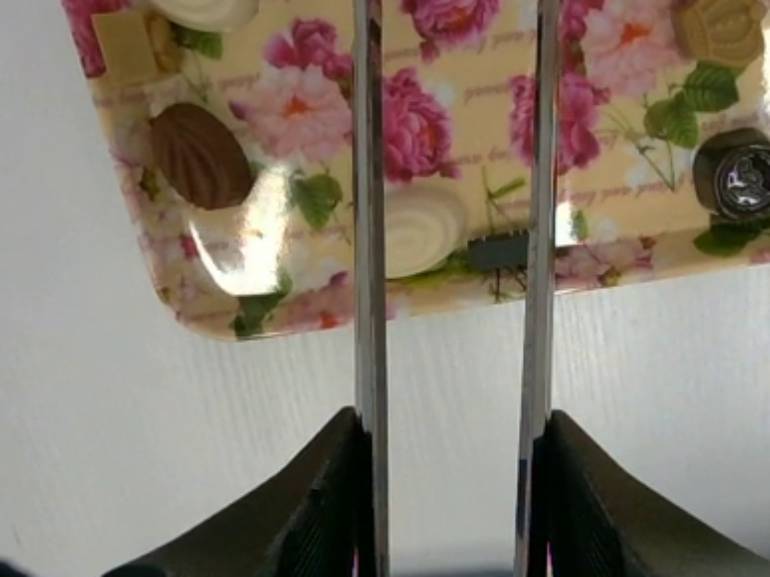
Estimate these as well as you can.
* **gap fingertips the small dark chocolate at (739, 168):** 138 mm
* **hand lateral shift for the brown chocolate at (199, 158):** Left by 78 mm
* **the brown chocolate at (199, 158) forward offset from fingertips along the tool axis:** 114 mm
